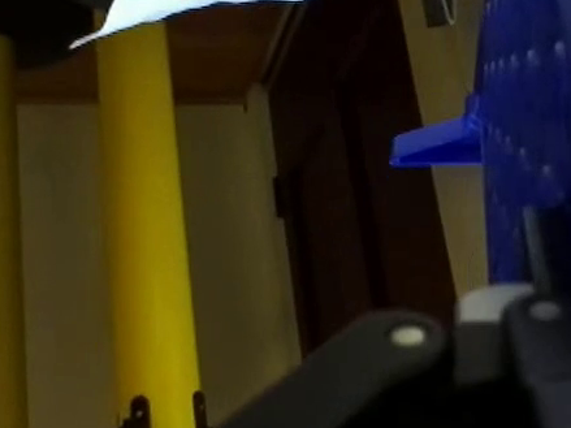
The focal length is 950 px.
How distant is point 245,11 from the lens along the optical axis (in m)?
2.035

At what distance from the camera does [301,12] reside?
79.82 inches

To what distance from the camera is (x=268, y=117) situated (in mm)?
2421

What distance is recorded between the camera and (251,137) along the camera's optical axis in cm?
244.6

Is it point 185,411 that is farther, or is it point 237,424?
point 185,411

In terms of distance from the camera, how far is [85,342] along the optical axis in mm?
1997

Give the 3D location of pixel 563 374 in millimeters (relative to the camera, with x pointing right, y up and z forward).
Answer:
(31, -18, 104)

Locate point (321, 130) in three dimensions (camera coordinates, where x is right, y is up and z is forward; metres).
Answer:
(0.082, 0.182, 2.083)

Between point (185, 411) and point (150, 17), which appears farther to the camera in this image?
point (185, 411)

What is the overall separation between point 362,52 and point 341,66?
10.8 centimetres

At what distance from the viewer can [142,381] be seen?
2.513ft

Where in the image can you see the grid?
(567,14)

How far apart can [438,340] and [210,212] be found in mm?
2244

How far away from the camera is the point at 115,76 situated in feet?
2.877

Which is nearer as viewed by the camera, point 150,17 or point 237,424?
point 237,424

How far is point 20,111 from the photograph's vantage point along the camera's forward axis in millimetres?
2177

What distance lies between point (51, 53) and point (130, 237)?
121.7 cm

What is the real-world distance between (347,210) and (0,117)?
27.02 inches
